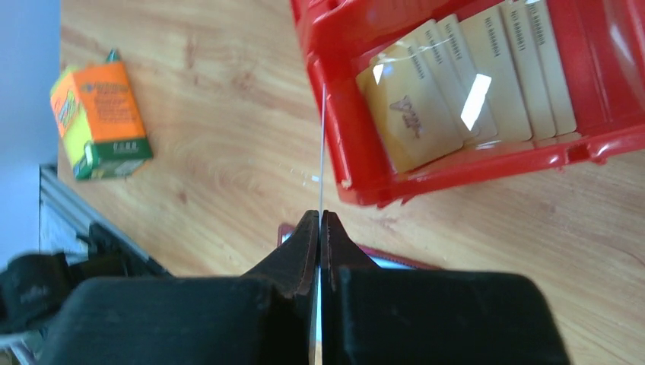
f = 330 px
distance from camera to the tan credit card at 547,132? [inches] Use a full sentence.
The tan credit card at 547,132 has a depth from the camera of 7.8 in.
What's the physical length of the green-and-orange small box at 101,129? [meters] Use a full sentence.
Measured along its longest side, the green-and-orange small box at 101,129 is about 0.134 m.
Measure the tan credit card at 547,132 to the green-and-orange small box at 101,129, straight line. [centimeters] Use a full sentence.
The segment joining the tan credit card at 547,132 and the green-and-orange small box at 101,129 has a length of 43.9 cm.
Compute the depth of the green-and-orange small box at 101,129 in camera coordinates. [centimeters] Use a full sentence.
The camera is separated from the green-and-orange small box at 101,129 by 38.2 cm.
